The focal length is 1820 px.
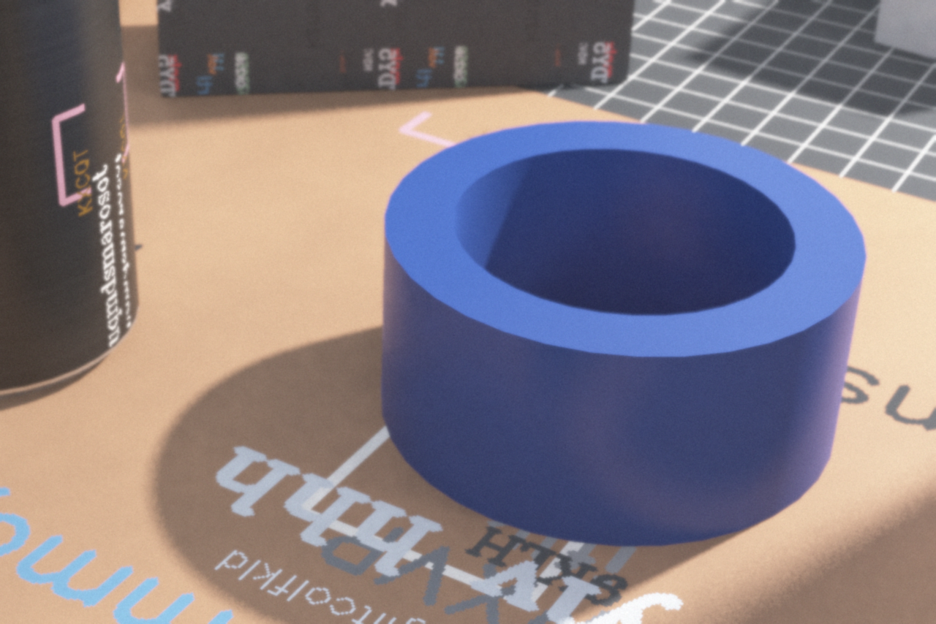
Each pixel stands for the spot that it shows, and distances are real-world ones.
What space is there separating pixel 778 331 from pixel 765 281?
0.193ft

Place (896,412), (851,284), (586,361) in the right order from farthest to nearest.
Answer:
1. (896,412)
2. (851,284)
3. (586,361)

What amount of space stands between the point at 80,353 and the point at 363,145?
144mm

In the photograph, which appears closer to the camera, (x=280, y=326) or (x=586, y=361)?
(x=586, y=361)

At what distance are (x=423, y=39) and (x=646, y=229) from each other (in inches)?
5.76

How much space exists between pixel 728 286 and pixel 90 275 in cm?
15.1

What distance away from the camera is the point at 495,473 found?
0.384m

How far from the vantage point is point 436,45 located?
0.567 meters

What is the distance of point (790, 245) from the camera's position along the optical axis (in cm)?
40.9

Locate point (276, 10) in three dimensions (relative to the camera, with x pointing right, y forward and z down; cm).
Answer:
(-5.8, 55.3, -9.1)

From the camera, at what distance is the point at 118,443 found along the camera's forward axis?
1.343 ft

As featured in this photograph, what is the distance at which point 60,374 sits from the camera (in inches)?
16.61

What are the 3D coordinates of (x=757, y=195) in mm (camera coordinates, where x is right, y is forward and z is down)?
(67, 423, -27)

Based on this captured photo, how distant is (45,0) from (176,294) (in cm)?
10.7

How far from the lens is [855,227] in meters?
0.409

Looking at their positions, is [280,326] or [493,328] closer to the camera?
[493,328]

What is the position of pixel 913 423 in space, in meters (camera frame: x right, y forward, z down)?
(0.105, 0.428, 0.026)

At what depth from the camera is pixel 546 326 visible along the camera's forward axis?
368 mm

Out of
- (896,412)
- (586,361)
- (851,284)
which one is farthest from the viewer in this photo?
(896,412)

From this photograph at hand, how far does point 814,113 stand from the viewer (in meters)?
0.572

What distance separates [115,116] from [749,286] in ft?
0.502

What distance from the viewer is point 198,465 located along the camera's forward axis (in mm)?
403

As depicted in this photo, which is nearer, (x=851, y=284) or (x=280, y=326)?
(x=851, y=284)
